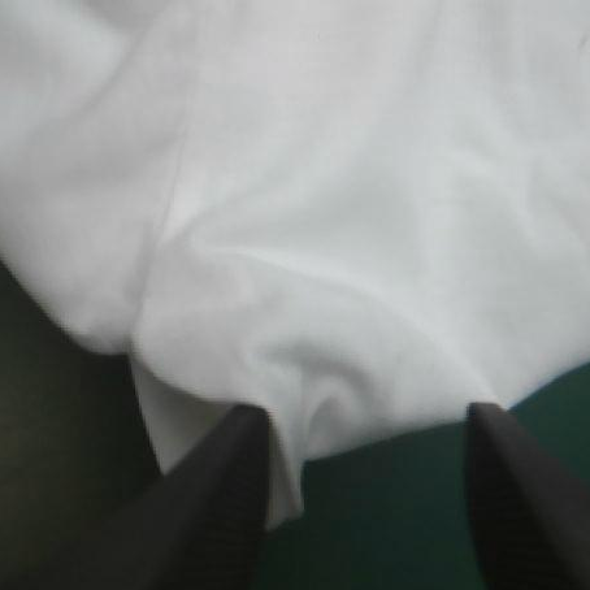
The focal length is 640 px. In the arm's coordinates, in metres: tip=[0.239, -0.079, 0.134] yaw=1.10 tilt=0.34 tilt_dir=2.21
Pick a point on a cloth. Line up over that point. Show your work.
Cloth: pixel (355, 217)
Spot straight below the gripper: (355, 412)
Gap right in the image ~ 0.003 m
Gap up in the image ~ 0.044 m
Image right, in the arm's axes = (cos(yaw), sin(yaw)) = (cos(1.10), sin(1.10)) = (0.454, 0.891)
Image up, in the arm's axes = (-sin(yaw), cos(yaw)) = (-0.891, 0.454)
Move = gap right * image right + gap up * image up = 0.003 * (0.454, 0.891) + 0.044 * (-0.891, 0.454) = (-0.038, 0.023) m
Goal = tip + move = (0.239, -0.079) + (-0.038, 0.023) = (0.201, -0.056) m
Distance to move = sqrt((-0.038)**2 + 0.023**2) = 0.044 m
Lined up before the move (within 0.02 m)? 0.044 >= 0.02, so no
